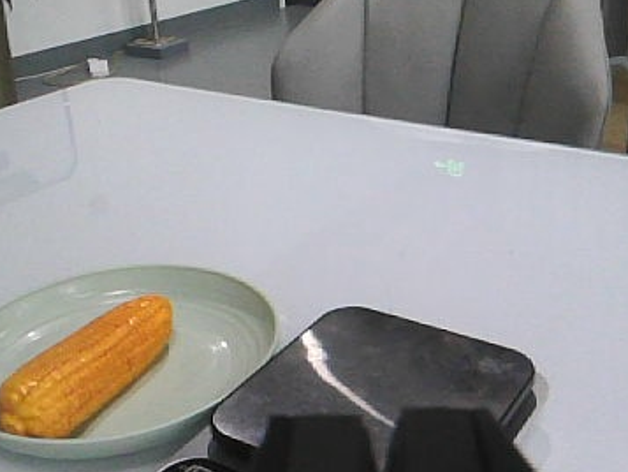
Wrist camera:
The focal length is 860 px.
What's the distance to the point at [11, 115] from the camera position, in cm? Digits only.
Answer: 107.5
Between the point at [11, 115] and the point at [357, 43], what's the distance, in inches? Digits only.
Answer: 19.1
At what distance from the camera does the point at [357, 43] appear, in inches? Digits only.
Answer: 49.6
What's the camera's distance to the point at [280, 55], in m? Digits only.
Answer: 1.248
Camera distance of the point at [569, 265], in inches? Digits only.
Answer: 25.8
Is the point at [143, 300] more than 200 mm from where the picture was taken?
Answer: yes
